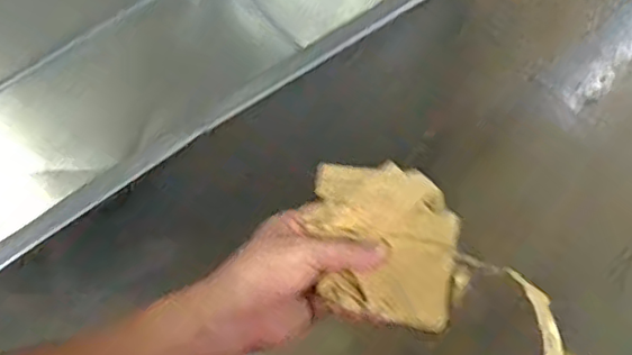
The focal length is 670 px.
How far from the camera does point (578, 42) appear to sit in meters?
1.742

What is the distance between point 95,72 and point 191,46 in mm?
243

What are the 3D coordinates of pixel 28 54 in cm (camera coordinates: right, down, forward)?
(-82.2, -35.2, 191.6)

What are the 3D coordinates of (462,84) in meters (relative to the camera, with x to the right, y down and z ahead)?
(0.342, -0.216, 1.563)

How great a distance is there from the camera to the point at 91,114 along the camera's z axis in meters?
1.608

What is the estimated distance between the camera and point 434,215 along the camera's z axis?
0.493 meters

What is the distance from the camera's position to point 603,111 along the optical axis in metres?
1.711

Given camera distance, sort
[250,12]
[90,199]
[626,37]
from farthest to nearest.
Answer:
[626,37] > [250,12] > [90,199]

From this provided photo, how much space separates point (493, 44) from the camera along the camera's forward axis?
1665 millimetres

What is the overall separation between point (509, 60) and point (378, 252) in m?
1.274

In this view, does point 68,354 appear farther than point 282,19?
No

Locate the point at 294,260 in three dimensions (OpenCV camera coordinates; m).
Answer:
(-0.015, 0.057, 0.464)

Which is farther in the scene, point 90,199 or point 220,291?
point 90,199

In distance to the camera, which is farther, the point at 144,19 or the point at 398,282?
the point at 144,19

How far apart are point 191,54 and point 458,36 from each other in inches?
25.40

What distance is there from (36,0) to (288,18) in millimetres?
743

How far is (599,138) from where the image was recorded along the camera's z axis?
1.768 m

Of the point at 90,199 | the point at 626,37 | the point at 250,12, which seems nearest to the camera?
the point at 90,199

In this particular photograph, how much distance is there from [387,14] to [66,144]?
113.2 cm

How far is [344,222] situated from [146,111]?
1191 millimetres

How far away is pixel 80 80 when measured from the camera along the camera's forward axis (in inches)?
62.98

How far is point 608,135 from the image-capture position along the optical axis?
1.777 metres

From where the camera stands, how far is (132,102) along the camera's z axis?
1624 millimetres
